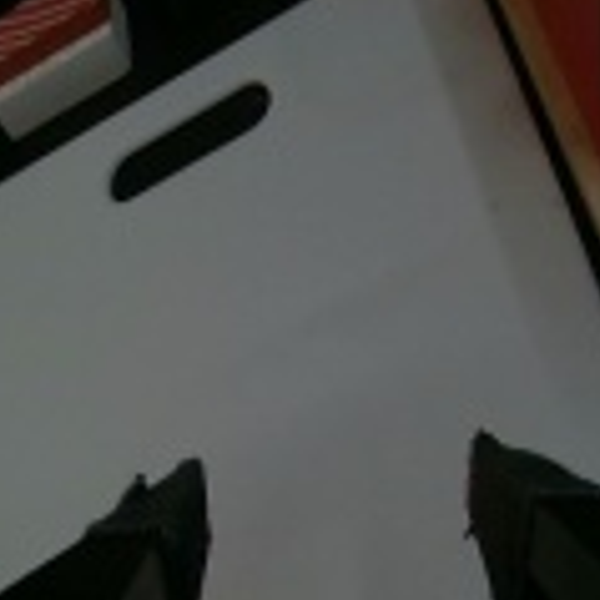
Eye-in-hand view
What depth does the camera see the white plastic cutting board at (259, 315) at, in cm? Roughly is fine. 32
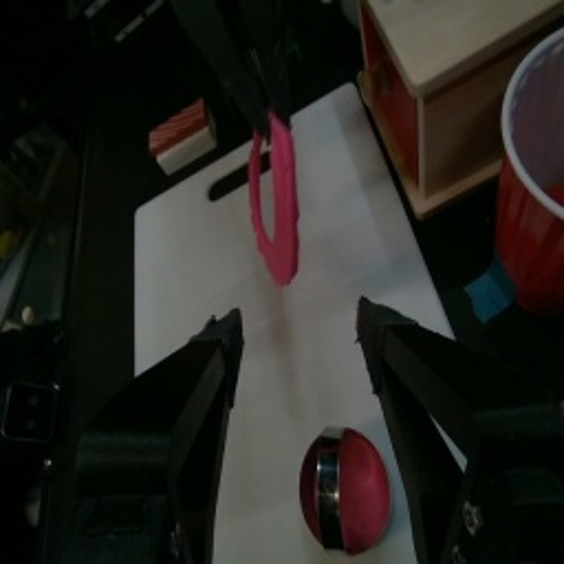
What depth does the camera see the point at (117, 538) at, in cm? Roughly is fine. 7
